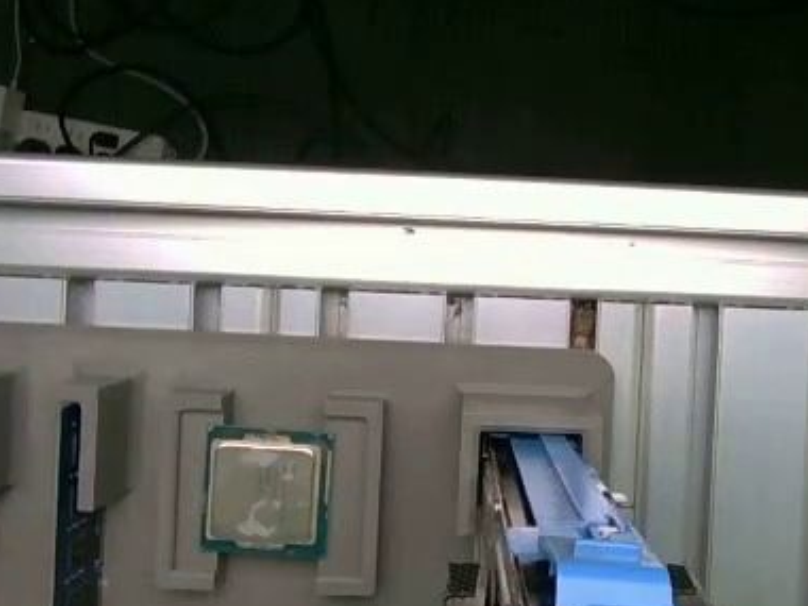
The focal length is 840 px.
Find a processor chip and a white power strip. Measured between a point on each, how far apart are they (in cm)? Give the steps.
Processor chip: at (264, 475), depth ≈ 24.6 cm
White power strip: at (9, 130), depth ≈ 105.6 cm
Gap in the image plane ≈ 63.2 cm
Depth gap = 105.6 - 24.6 = 81.0 cm
Distance = √(gap in the image plane² + depth gap²) = √(63.2² + 81.0²) = 102.7 cm
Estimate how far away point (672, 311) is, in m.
0.27
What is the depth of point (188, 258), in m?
0.27
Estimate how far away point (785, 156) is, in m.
1.12
